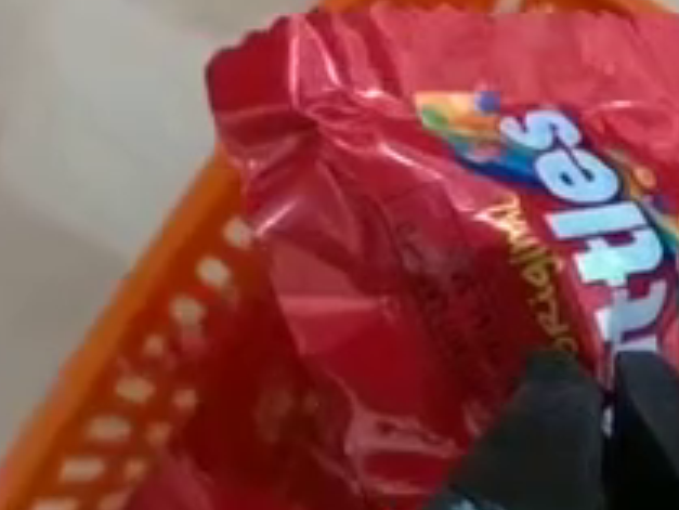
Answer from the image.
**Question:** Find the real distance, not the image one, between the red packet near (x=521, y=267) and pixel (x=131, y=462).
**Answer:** Approximately 0.070 m

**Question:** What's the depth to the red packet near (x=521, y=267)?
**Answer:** Approximately 0.129 m

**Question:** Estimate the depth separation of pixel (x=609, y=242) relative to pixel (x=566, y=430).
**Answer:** Approximately 0.049 m

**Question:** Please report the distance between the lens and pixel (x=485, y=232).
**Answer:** Approximately 0.130 m

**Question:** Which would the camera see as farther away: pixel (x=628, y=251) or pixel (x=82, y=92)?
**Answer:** Pixel (x=82, y=92)

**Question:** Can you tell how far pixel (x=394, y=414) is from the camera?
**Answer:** Approximately 0.131 m

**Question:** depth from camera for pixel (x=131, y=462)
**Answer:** Approximately 0.165 m

